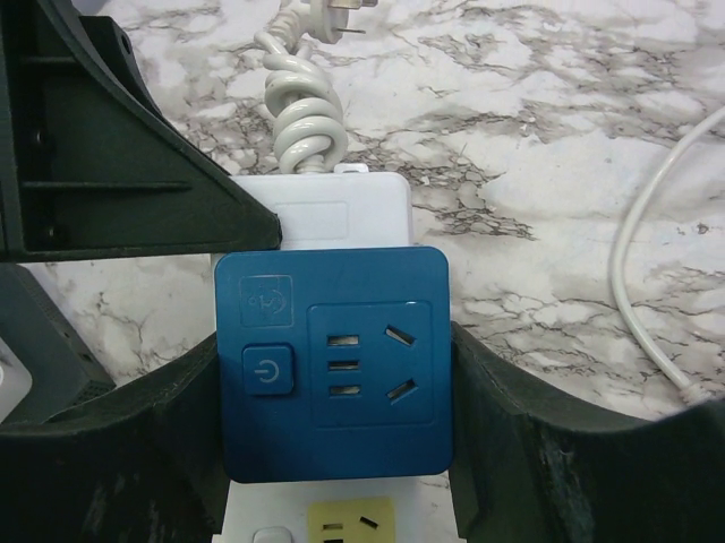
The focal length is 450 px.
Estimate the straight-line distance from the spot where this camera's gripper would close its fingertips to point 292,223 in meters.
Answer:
0.049

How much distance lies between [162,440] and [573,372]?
0.815 ft

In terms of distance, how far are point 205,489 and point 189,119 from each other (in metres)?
0.397

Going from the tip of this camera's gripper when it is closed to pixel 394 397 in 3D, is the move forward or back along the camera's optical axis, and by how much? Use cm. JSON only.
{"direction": "back", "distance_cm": 3.8}

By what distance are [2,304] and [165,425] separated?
0.364 meters

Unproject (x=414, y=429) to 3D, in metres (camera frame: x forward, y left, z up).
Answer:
(0.111, -0.012, -0.039)

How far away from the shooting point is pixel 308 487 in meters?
0.169

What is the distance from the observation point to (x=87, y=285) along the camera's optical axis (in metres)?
0.368

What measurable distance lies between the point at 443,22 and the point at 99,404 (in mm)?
425

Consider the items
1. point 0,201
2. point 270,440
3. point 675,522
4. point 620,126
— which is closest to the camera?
point 675,522

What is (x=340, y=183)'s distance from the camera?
17.1 centimetres

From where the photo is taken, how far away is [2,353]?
12.41 inches

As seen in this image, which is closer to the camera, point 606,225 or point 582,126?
point 606,225

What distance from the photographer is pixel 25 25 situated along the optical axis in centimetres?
13.7

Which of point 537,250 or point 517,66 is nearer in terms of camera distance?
point 537,250

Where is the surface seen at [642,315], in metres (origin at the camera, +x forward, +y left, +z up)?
(0.270, -0.170, -0.025)

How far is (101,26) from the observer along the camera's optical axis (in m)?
0.183

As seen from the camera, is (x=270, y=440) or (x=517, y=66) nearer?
(x=270, y=440)

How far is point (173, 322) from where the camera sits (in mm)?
337

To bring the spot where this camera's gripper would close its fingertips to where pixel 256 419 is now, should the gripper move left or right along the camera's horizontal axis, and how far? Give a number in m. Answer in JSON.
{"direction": "left", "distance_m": 0.022}

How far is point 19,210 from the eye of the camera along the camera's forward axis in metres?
0.132

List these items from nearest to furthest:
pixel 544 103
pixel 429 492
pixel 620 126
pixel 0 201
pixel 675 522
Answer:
1. pixel 675 522
2. pixel 0 201
3. pixel 429 492
4. pixel 620 126
5. pixel 544 103

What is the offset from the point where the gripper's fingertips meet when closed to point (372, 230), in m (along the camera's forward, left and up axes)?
(0.021, -0.008, 0.036)

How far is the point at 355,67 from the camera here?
1.316ft

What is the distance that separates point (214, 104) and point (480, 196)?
26.9 cm

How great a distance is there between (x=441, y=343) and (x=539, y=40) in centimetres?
35.9

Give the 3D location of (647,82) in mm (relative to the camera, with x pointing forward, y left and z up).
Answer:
(333, -213, 146)
